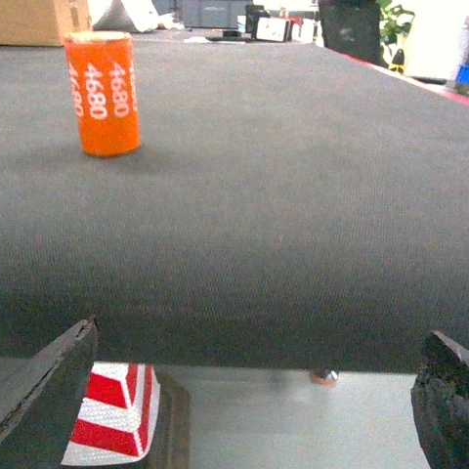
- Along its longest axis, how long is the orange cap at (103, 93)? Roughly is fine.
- 8 cm.
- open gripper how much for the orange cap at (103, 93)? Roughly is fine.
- 5 cm.
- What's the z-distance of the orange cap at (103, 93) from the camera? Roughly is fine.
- 28 cm.
